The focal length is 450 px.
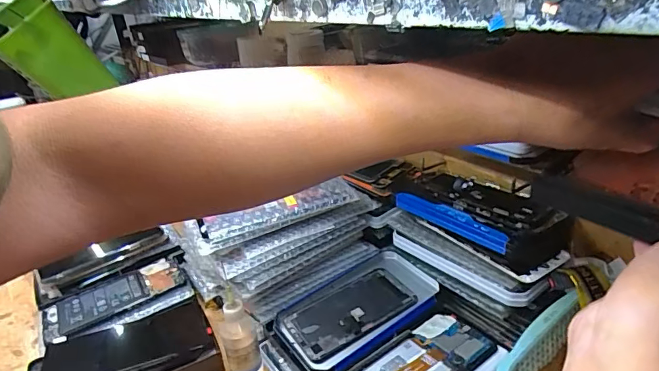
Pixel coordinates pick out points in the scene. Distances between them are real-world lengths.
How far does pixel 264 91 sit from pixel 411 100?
0.08 metres

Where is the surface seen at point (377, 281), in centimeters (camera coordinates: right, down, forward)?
(5.7, 11.3, 52.6)

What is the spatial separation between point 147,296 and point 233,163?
366 millimetres

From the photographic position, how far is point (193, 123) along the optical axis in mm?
235

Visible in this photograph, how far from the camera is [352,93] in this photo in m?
0.26

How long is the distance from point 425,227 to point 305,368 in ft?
0.67

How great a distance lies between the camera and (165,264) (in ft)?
1.97

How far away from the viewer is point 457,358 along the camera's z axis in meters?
0.42

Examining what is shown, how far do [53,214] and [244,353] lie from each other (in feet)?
0.87

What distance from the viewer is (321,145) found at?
0.25 meters

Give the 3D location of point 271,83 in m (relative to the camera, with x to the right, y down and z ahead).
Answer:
(-0.033, -0.059, 0.261)

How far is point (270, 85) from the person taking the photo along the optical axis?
0.850 feet

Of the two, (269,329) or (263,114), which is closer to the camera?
(263,114)

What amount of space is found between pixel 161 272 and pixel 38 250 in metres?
0.36

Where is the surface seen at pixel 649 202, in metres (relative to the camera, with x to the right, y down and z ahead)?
(0.200, 0.010, 0.280)

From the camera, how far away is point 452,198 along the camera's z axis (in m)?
0.48

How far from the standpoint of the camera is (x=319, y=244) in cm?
51.4

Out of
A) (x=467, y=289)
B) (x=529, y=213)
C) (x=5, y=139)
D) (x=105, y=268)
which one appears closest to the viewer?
(x=5, y=139)

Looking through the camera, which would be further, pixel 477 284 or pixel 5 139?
pixel 477 284

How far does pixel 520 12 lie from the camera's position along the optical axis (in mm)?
160

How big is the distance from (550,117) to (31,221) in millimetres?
284

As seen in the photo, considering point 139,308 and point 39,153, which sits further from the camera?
point 139,308

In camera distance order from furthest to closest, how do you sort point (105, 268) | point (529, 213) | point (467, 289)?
point (105, 268), point (467, 289), point (529, 213)
